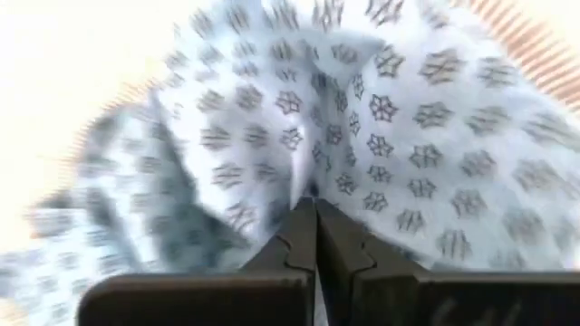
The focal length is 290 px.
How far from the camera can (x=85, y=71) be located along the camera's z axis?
0.544ft

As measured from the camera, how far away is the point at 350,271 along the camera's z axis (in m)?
0.060

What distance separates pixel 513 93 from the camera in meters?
0.103

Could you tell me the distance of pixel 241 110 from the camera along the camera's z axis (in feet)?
0.403

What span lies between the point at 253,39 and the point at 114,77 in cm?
10.3

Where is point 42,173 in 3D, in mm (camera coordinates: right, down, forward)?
(-156, 8, 184)

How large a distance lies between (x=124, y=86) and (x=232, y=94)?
99 mm

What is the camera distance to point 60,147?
182mm

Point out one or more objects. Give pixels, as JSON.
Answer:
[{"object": "cloth", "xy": [363, 118]}]

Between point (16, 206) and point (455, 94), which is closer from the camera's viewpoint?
point (455, 94)

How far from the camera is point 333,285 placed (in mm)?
77

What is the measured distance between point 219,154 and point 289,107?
3.5 cm

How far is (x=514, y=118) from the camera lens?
0.343 feet

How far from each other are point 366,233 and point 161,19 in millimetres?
168

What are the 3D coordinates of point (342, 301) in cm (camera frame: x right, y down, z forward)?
(1.3, 3.3, 7.0)

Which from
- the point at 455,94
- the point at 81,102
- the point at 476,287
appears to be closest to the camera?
the point at 476,287

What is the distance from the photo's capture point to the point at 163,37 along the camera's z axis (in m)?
0.177

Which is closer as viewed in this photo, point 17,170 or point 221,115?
point 221,115
